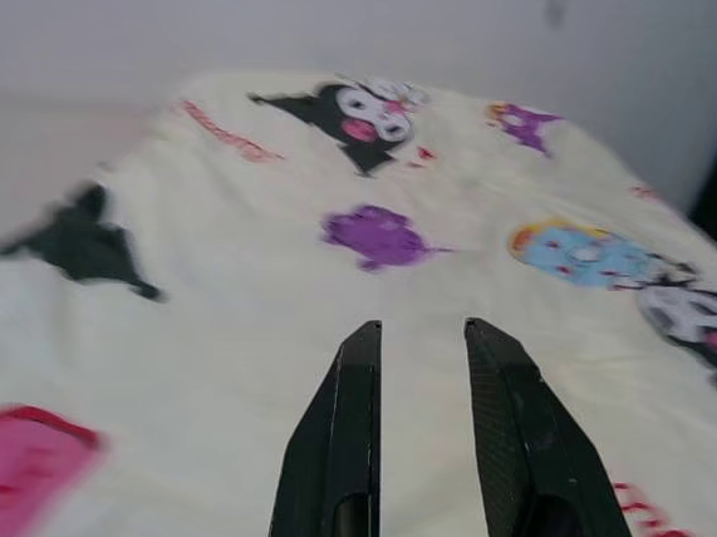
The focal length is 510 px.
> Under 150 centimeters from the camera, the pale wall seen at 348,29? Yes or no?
yes
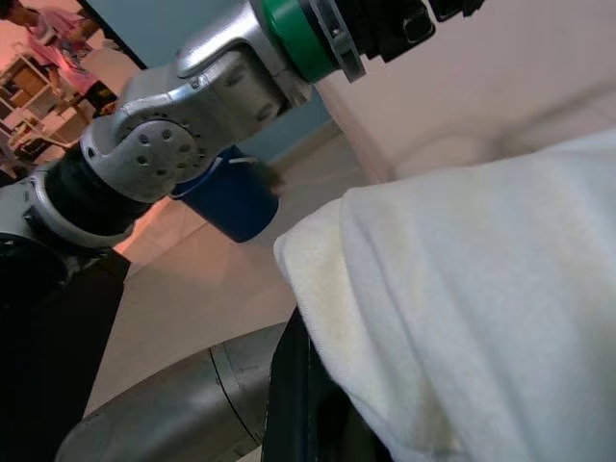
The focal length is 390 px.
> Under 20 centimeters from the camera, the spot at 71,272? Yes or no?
no
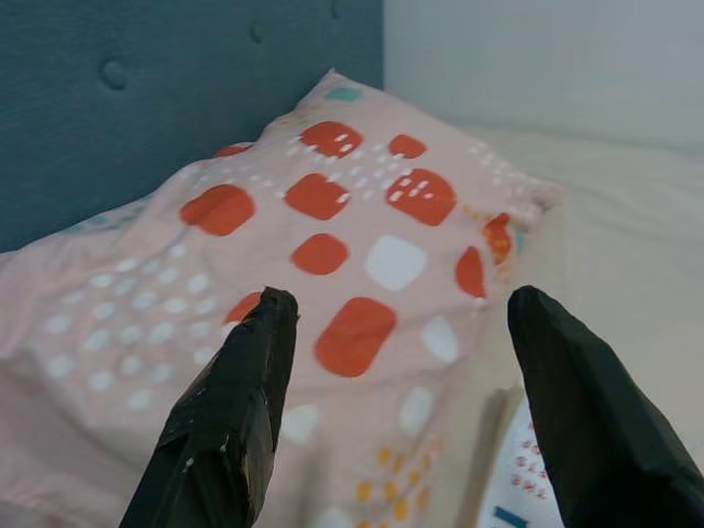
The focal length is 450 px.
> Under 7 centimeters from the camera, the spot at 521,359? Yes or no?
no
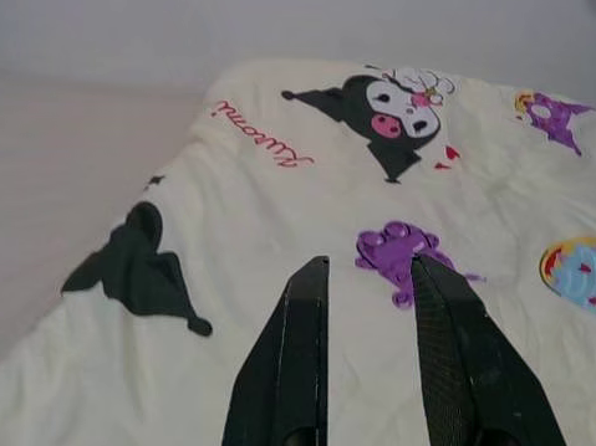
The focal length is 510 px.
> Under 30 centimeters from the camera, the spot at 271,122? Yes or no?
no
